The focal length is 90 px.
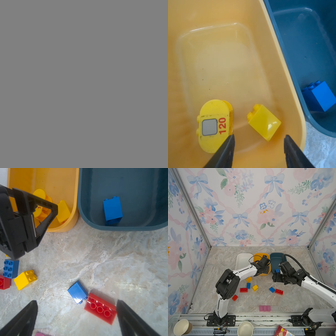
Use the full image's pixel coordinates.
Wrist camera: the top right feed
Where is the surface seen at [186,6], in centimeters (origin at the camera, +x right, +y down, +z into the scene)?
(-9.6, -10.7, 15.0)

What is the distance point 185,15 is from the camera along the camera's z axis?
15.9 centimetres

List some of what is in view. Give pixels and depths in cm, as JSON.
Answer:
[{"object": "sloped yellow brick", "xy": [264, 123], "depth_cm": 13.3}]

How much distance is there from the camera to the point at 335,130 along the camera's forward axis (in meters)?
0.111

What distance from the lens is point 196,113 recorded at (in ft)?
0.522

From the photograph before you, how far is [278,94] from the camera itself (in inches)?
5.86

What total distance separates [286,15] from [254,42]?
100 millimetres

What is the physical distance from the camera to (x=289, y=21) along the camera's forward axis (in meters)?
0.204

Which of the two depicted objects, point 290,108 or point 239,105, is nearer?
point 290,108

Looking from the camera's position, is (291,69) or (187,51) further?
(187,51)

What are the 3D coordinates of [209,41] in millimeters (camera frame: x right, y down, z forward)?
(-78, -73, 183)

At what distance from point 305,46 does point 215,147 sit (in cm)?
23.5

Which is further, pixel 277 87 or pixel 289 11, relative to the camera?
pixel 289 11

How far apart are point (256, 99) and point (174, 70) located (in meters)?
0.139

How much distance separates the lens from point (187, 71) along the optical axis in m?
0.171

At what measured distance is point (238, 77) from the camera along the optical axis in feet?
0.575

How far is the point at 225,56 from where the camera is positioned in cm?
18.1

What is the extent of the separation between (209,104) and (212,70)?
6.6cm
